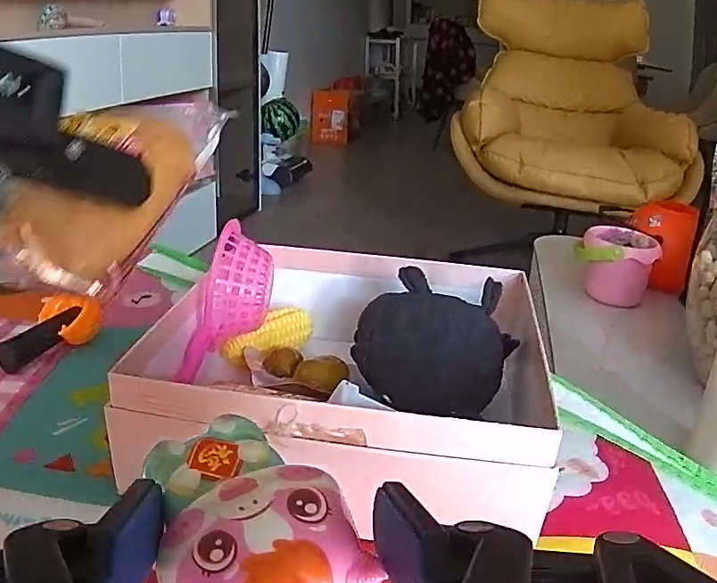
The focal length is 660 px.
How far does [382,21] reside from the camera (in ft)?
18.684

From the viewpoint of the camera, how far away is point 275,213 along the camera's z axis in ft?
8.964

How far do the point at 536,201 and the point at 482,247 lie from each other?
0.549 meters

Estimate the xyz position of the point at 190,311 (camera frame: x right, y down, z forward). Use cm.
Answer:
(-9.5, 1.1, 36.8)

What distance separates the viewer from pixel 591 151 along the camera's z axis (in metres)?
1.806

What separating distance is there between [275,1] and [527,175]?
6.347ft

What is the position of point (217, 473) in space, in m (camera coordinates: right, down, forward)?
(-0.028, 0.036, 0.128)

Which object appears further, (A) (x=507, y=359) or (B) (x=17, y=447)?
(A) (x=507, y=359)

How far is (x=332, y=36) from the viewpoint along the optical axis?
14.709 ft

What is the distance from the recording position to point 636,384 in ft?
2.308

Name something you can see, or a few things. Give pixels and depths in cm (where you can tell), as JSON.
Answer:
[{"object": "black plush", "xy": [421, 350], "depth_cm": 35.1}, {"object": "pink piglet toy", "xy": [267, 558], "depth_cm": 11.0}, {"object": "pink box", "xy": [326, 450]}, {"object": "pink scoop", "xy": [232, 287], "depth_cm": 37.8}]

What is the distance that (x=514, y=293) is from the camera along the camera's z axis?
1.402 ft

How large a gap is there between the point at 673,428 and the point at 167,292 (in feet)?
1.673

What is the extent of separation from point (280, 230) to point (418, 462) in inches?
90.58

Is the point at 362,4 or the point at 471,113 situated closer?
the point at 471,113

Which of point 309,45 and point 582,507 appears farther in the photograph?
point 309,45

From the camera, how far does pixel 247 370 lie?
1.331ft

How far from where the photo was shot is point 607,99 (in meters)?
2.162
